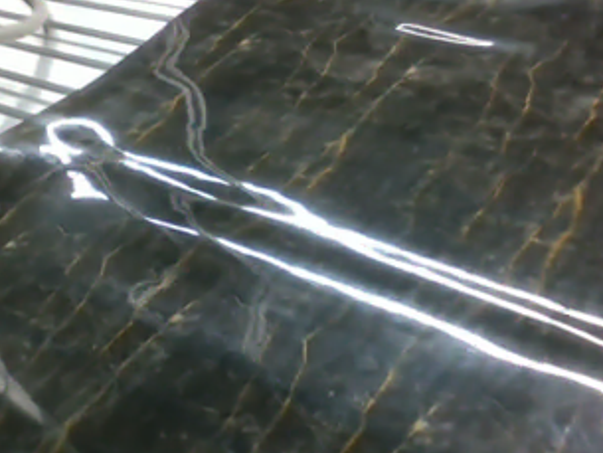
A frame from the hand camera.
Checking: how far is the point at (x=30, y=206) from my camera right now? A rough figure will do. 0.59 m
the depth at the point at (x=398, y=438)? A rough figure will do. 0.40 m
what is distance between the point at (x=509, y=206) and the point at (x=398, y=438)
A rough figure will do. 0.16 m
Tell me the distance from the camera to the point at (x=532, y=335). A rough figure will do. 0.44 m
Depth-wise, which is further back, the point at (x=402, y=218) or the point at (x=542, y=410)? the point at (x=402, y=218)
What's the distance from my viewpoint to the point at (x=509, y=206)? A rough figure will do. 0.51 m
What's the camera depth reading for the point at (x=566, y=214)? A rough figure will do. 0.49 m
